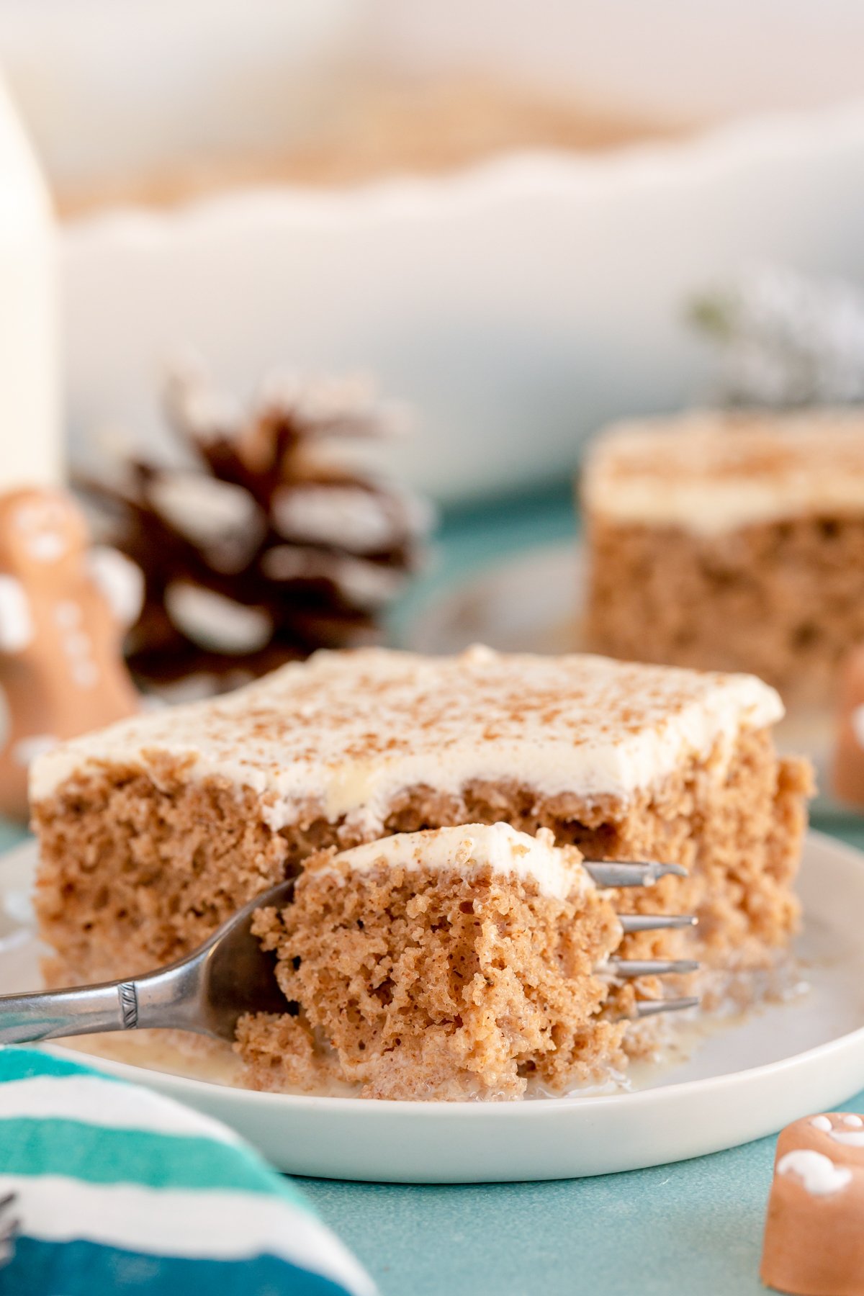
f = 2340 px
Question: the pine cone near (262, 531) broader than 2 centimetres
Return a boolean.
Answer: True

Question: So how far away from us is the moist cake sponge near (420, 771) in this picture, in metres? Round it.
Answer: 0.26 metres

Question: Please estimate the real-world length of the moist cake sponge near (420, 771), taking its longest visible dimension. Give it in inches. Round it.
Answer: 3 inches

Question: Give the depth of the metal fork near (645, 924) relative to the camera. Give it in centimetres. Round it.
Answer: 26 centimetres

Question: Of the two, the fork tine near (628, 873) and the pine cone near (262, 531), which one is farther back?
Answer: The pine cone

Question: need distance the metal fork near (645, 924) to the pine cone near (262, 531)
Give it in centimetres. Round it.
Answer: 18 centimetres

